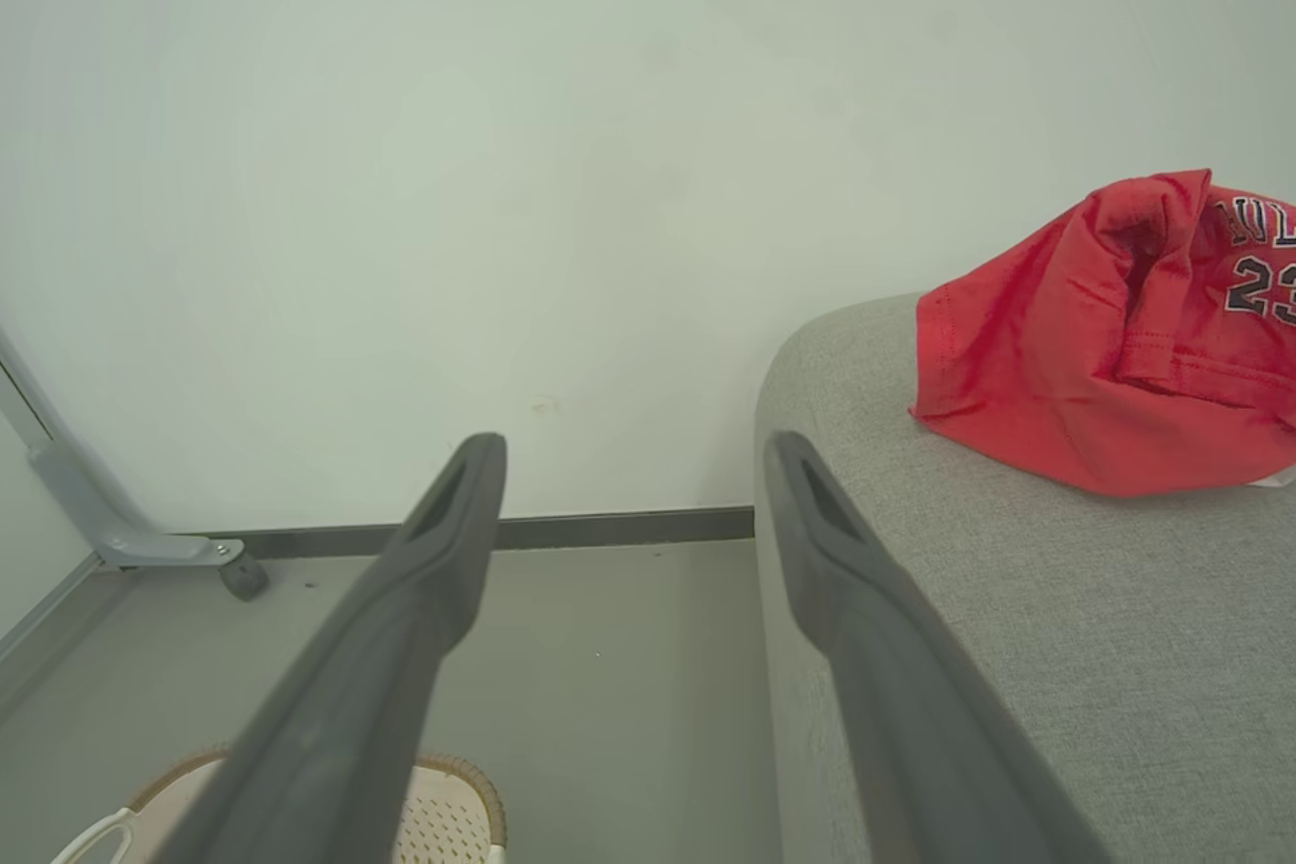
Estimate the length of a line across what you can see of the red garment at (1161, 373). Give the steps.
Actual span ≈ 13.9 cm
Edge pixels: (1117, 495), (1228, 190)
Span in the image = √((1228 − 1117)² + (495 − 190)²) = 325 px
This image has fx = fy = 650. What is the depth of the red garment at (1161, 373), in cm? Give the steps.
Depth = focal length × actual span / span in the image = 650 × 13.9 / 325 = 27.8 cm
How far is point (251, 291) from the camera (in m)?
0.673
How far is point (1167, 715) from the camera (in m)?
0.230
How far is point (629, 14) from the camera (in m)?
0.511
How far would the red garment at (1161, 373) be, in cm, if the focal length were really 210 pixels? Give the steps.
Depth = focal length × actual span / span in the image = 210 × 13.9 / 325 = 9.0 cm
